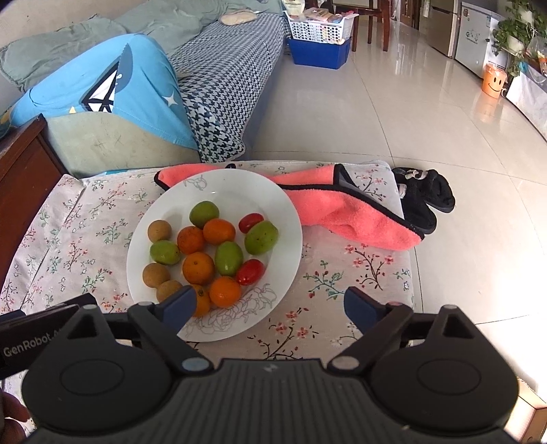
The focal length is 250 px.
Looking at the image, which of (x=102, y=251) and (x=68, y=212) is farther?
(x=68, y=212)

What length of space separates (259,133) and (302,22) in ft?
3.06

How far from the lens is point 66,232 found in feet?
1.12

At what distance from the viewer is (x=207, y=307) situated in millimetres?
221

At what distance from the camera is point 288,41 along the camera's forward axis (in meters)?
1.31

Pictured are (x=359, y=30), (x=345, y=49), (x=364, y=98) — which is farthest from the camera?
(x=359, y=30)

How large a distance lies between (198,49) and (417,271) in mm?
1063

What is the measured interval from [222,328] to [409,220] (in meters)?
0.59

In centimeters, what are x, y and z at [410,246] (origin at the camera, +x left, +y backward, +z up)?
(-14.8, -23.9, -1.7)

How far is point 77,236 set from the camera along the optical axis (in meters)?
0.33

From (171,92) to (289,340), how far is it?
365 mm

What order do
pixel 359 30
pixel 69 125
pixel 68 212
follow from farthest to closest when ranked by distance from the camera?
pixel 359 30, pixel 68 212, pixel 69 125

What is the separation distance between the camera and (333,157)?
842 mm

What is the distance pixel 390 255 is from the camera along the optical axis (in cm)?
25.5

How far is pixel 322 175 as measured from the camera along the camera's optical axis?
288 mm

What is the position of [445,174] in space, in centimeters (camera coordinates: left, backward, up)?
(-64.3, -75.4, 20.5)

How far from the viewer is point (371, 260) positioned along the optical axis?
0.25 m

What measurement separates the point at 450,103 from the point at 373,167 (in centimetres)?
134.8

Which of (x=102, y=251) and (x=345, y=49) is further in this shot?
(x=345, y=49)

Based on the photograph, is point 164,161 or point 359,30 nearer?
point 164,161

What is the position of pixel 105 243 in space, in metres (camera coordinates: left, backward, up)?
(0.237, -0.312, -0.020)

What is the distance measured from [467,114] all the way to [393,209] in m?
1.36

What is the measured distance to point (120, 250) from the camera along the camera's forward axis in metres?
0.30
